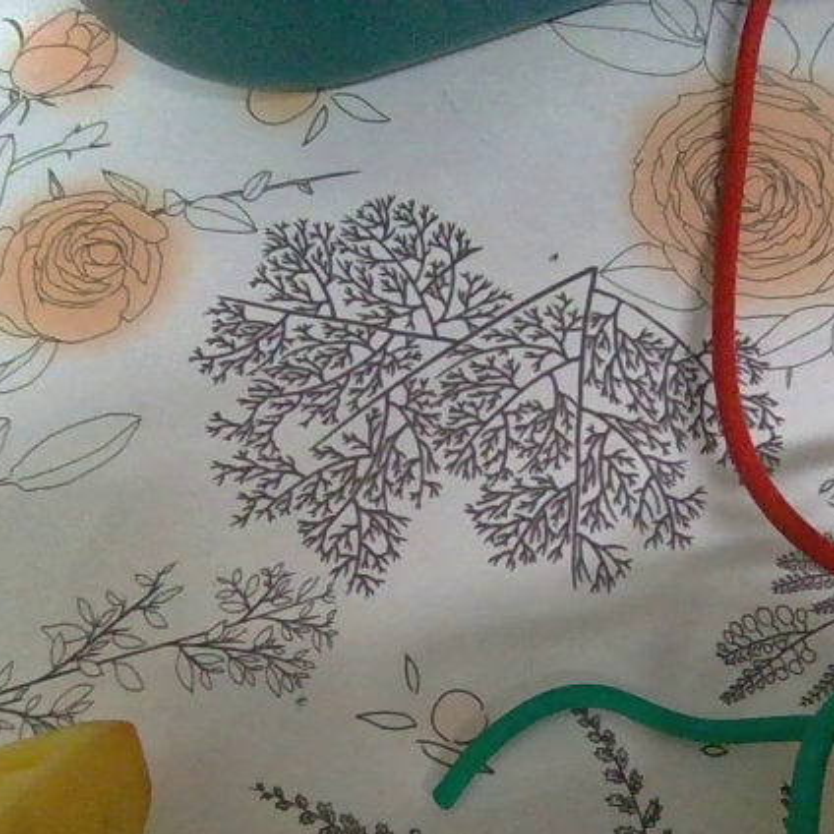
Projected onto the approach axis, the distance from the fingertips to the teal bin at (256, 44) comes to 5.4 cm.
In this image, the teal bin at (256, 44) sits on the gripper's left.
